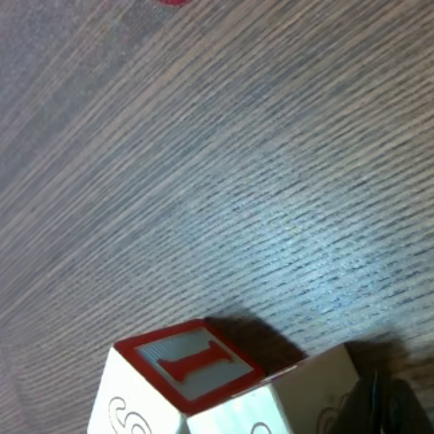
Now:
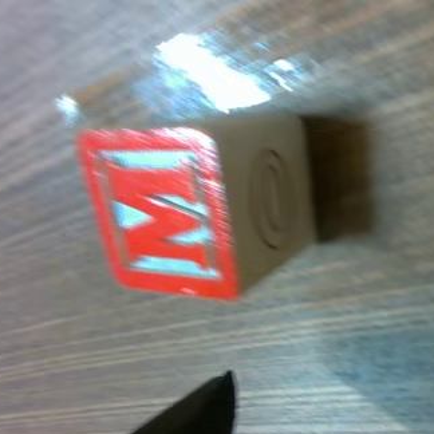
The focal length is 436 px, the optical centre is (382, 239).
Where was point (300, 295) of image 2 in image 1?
out of view
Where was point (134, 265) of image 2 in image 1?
out of view
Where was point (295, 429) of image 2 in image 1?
out of view
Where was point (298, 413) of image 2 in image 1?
out of view
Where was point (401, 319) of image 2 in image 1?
out of view
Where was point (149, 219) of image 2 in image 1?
out of view
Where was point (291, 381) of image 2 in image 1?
out of view
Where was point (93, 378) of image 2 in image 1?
out of view
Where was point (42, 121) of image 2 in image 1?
out of view
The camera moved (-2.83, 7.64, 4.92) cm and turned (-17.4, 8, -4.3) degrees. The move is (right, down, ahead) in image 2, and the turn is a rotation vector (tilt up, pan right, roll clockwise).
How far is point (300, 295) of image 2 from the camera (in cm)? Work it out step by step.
Same point in image 1: out of view, so can't triangulate
Estimated depth ≈ 11.0 cm
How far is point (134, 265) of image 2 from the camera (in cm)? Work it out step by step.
Same point in image 1: out of view, so can't triangulate
Estimated depth ≈ 8.1 cm
